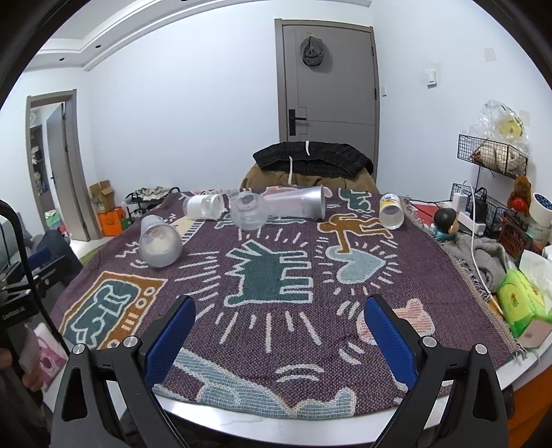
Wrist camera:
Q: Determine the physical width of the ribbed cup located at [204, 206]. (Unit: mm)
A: About 64 millimetres.
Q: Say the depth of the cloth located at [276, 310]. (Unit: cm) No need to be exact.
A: The depth is 27 centimetres.
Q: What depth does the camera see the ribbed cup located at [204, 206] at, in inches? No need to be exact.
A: The ribbed cup located at [204, 206] sits about 20 inches away.
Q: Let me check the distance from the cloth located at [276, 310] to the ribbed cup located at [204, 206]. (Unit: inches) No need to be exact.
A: Approximately 14 inches.
